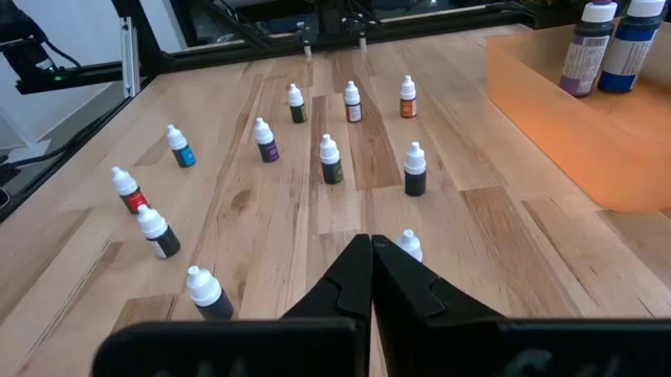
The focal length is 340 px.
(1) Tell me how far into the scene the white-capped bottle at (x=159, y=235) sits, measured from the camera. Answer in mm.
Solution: 263
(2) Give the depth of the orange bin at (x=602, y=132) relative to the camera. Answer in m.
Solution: 0.236
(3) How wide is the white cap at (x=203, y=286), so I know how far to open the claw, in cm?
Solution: 2.3
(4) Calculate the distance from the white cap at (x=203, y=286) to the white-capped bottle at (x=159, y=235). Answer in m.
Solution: 0.088
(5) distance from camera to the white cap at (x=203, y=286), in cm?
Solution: 20.2
